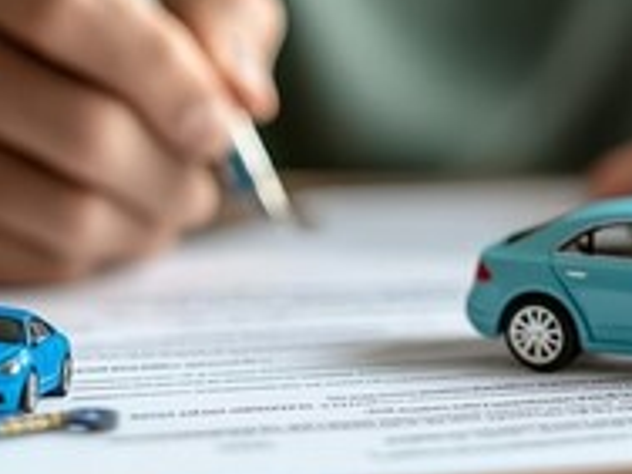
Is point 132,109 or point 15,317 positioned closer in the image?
point 15,317

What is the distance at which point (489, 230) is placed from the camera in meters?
0.98

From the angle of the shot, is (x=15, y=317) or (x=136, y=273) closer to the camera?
(x=15, y=317)

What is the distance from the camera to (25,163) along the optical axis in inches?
33.7

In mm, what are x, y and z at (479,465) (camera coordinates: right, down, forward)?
(40, 56, 557)

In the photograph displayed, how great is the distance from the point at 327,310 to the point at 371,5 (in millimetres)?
665

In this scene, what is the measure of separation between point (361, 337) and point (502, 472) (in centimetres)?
18

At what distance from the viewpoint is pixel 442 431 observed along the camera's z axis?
1.94 feet

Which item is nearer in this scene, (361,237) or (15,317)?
(15,317)

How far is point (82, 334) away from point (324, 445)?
0.19 m

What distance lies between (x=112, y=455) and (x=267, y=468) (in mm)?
41

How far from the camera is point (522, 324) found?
0.67m

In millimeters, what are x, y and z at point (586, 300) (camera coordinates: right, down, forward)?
(79, 19, 661)

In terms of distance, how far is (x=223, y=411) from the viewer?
0.61 meters

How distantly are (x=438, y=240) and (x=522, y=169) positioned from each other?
484mm

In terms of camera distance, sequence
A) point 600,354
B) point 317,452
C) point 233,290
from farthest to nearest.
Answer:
1. point 233,290
2. point 600,354
3. point 317,452

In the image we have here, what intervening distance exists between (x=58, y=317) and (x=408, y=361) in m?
0.15

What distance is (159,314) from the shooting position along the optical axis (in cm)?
78

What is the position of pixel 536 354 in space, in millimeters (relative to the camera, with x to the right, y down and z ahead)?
(65, 35, 668)

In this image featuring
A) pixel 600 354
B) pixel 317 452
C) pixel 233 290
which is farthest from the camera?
pixel 233 290

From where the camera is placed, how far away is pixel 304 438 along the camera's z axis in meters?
0.58

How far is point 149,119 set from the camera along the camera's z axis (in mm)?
849

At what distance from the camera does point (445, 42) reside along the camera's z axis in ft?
4.72
